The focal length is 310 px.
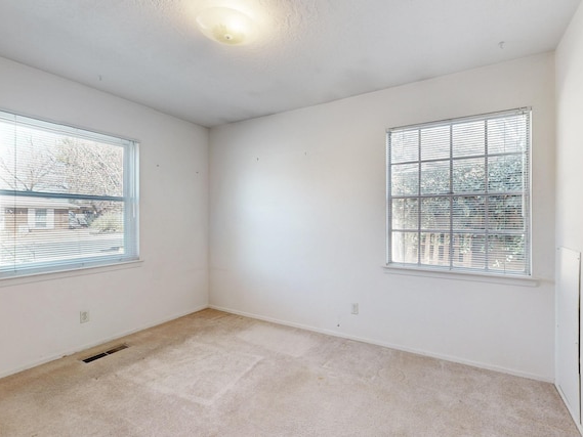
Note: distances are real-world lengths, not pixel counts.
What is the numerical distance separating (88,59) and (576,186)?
3.64 meters

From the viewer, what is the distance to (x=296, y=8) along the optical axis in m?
1.88

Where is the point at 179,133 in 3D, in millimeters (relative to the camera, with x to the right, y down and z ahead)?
(-1448, -1101, 3941)

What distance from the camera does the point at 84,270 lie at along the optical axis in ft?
9.71

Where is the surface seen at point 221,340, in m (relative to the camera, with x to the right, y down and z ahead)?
(-0.73, 1.27, 3.20)

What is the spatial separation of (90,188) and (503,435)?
12.6 feet

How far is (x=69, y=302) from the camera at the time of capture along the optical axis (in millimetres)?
2836

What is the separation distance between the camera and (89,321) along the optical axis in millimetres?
2991

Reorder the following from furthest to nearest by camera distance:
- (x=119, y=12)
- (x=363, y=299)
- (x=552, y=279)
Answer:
(x=363, y=299) > (x=552, y=279) > (x=119, y=12)

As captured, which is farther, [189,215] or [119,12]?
[189,215]

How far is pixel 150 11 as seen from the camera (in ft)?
6.20

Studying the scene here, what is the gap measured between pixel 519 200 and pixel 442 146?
0.76m

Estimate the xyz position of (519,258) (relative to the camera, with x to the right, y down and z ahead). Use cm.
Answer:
(187, 33, 257)

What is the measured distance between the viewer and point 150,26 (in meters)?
2.04

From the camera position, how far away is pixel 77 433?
1.79m

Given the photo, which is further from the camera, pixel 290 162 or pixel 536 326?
pixel 290 162

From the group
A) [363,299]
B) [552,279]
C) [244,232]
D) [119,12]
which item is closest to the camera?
[119,12]

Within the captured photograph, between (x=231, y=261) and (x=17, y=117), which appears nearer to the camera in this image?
(x=17, y=117)

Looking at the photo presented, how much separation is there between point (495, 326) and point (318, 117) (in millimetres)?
2637

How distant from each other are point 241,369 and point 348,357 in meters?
0.99

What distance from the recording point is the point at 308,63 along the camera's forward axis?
2.56 metres

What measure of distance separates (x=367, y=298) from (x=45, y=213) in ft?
10.3

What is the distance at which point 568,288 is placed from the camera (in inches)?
83.2
